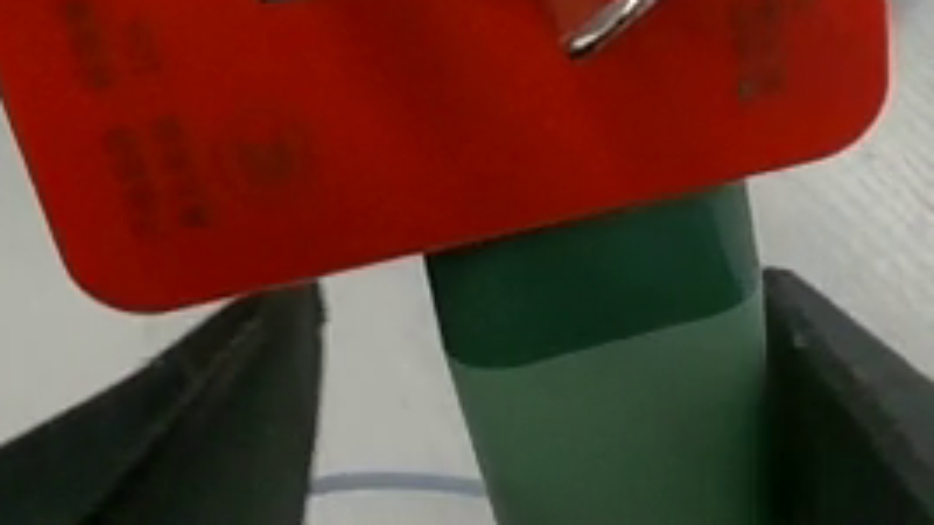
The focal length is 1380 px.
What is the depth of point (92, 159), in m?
0.089
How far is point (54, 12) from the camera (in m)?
0.084
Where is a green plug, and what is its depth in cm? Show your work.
Location: (603, 341)
Endpoints: (473, 442), (762, 375)
Apparent size = √((762 − 473)² + (442 − 375)²) = 297 px
Actual size ≈ 2.5 cm
Depth = focal length × actual size / apparent size = 1380 × 2.5 / 297 = 11.6 cm
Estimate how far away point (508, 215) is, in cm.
9.7
